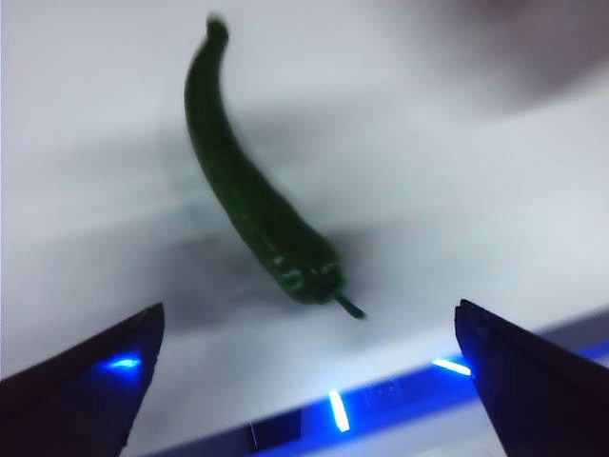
<question>Of the cucumber near [252, 195] and the surface at [368, 46], is the latter farther from the camera?</question>
<answer>Yes.</answer>
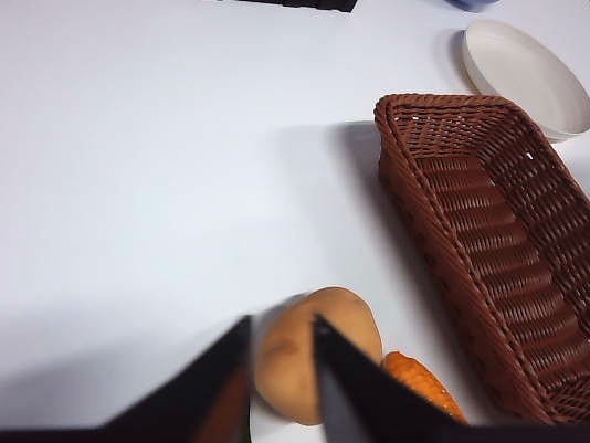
<question>Of the surface at [441, 413] and the potato near [301, 346], is the latter farther from the camera?</question>
<answer>Yes.</answer>
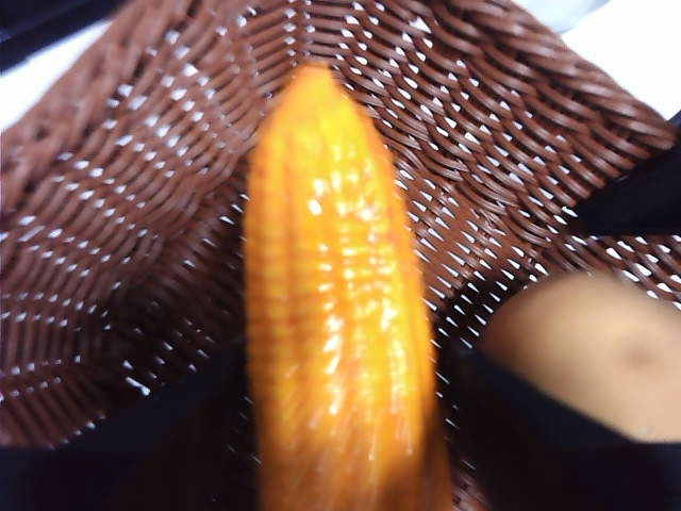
<question>Of the surface at [570, 200] and the corn near [335, 320], is the latter farther from the camera?</question>
<answer>No.</answer>
